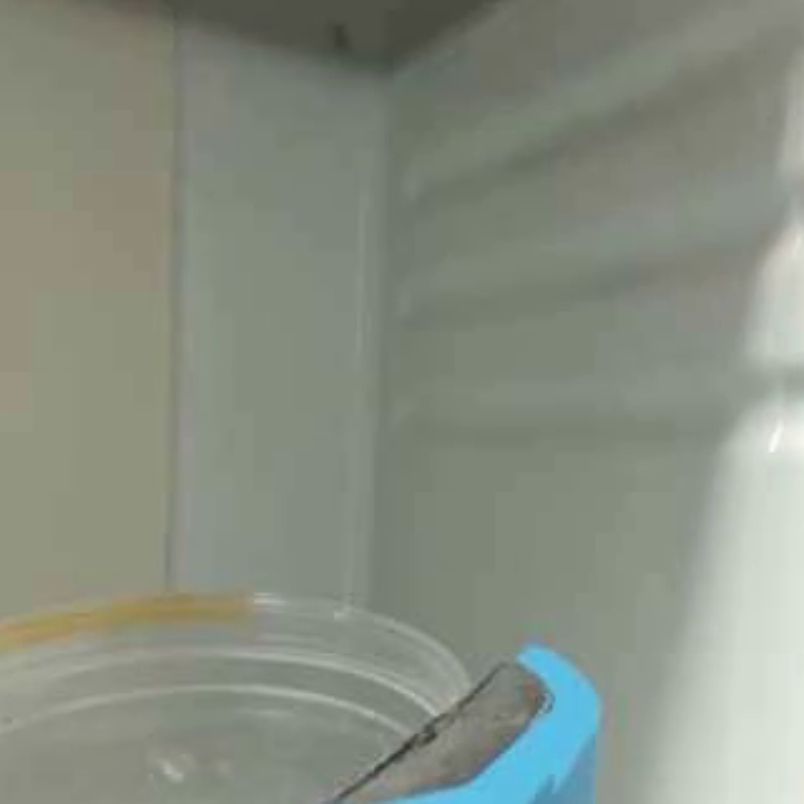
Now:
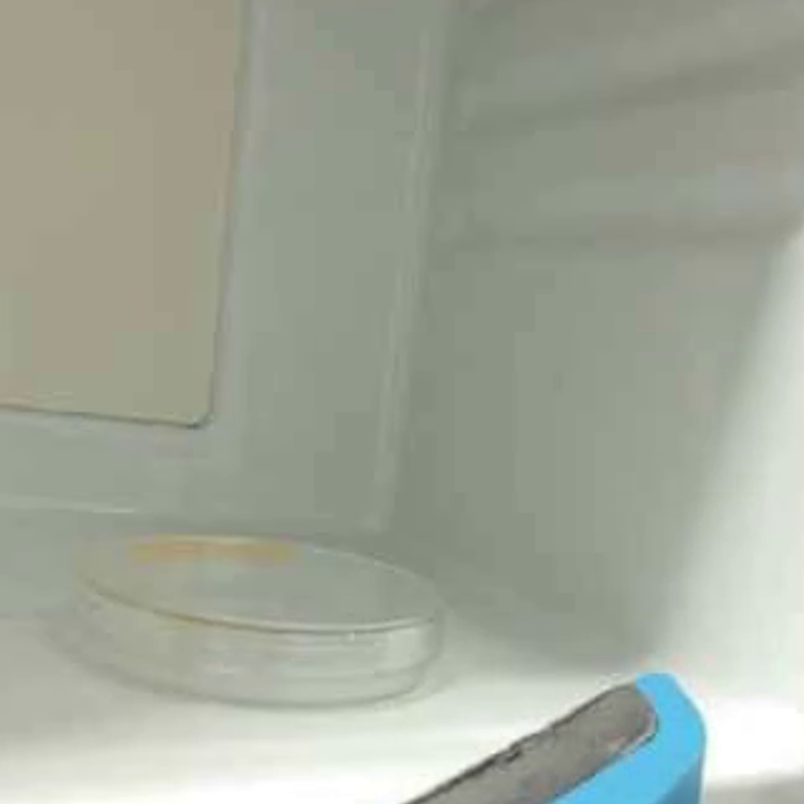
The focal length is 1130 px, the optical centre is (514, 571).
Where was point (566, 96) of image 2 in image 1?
[499, 287]
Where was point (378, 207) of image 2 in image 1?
[326, 399]
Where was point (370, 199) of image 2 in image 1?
[318, 393]
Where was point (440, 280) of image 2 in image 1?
[396, 465]
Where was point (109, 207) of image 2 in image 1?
[51, 432]
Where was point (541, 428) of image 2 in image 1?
[504, 620]
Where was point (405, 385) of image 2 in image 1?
[370, 571]
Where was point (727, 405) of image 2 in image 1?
[682, 608]
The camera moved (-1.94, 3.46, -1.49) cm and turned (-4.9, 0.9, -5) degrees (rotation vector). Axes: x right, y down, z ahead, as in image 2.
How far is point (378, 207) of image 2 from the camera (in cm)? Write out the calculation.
Match in image 1: (326, 399)
Lens distortion: small
Corrected for the turn = (326, 399) rotated by (4.9, -0.9, 5) degrees = (325, 281)
Shift in y = 281 - 207 = 74 px
Pixels from centre = 281 - 571 = -290 px
Depth = (focal length * move down - pixels from centre * move ahead) / shift = (1130 * 3.46 - (-290) * (-1.49)) / 74 = (3909.8 - 432.1) / 74 = 3477.7 / 74 = 47.0 cm
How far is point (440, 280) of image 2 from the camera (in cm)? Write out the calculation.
Match in image 1: (396, 465)
Lens distortion: small
Corrected for the turn = (396, 465) rotated by (4.9, -0.9, 5) degrees = (391, 355)
Shift in y = 355 - 280 = 75 px
Pixels from centre = 355 - 571 = -216 px
Depth = (focal length * move down - pixels from centre * move ahead) / shift = (1130 * 3.46 - (-216) * (-1.49)) / 75 = (3909.8 - 321.84) / 75 = 3587.96 / 75 = 47.8 cm
